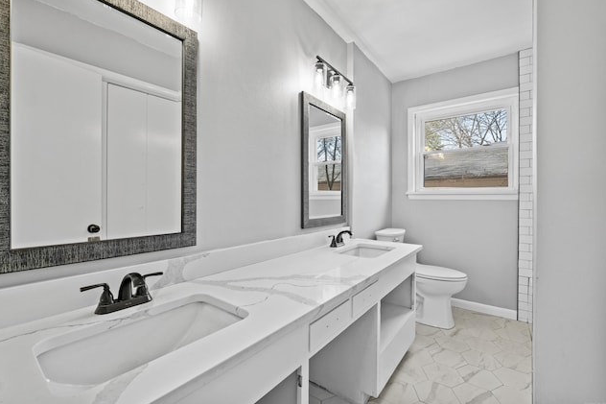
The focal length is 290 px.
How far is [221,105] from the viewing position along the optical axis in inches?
55.1

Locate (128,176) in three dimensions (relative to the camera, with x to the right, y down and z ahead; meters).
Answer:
(-0.63, -0.09, 1.05)

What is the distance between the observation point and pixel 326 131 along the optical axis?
2.17m

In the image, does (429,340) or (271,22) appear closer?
(271,22)

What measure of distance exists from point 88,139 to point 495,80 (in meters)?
3.32

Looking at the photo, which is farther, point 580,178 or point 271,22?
point 271,22

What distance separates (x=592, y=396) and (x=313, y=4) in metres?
2.39

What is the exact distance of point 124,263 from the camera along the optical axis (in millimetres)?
1057

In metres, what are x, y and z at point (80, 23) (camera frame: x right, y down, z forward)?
(-0.72, -0.57, 0.94)

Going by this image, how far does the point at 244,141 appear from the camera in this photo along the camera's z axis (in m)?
1.52

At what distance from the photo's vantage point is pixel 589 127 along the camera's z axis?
2.66ft

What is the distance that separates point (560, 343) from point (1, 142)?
167cm

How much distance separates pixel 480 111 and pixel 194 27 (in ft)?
9.29

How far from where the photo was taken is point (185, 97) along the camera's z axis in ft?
4.04

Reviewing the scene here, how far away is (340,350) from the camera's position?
1652mm

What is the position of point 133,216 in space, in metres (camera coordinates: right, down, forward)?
(-0.62, 0.05, 1.07)

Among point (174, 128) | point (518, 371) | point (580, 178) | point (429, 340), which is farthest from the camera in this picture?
point (429, 340)

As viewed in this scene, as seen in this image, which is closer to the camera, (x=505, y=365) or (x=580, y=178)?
(x=580, y=178)

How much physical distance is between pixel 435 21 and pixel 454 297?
2592mm

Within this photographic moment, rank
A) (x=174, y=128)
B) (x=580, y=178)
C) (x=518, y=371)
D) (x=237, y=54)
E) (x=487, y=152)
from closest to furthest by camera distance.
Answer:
(x=580, y=178), (x=174, y=128), (x=237, y=54), (x=518, y=371), (x=487, y=152)

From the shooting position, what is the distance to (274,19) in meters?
1.73

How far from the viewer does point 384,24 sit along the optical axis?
7.64 feet

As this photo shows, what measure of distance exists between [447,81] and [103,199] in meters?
3.29
